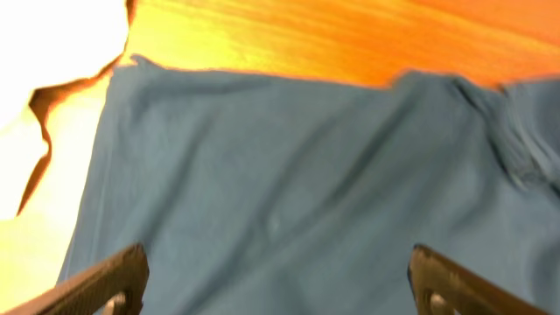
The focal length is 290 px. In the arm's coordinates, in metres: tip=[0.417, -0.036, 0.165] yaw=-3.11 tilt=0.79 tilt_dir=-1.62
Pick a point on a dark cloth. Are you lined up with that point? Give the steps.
Dark cloth: pixel (278, 180)
Where the gripper would land, going straight down: (262, 256)
Gap right in the image ≈ 0.014 m
Gap up in the image ≈ 0.071 m
Image right, in the arm's axes = (cos(yaw), sin(yaw)) = (cos(-3.11), sin(-3.11)) = (-1.000, -0.032)
Image up, in the arm's axes = (-sin(yaw), cos(yaw)) = (0.032, -1.000)
Move = gap right × image right + gap up × image up = 0.014 × (-1.000, -0.032) + 0.071 × (0.032, -1.000) = (-0.012, -0.071) m
Goal = tip + move = (0.417, -0.036) + (-0.012, -0.071) = (0.405, -0.107) m
Length of the move = √((-0.012)² + (-0.071)²) = 0.072 m
Lined up (within 0.02 m)? 0.072 ≥ 0.02, so no
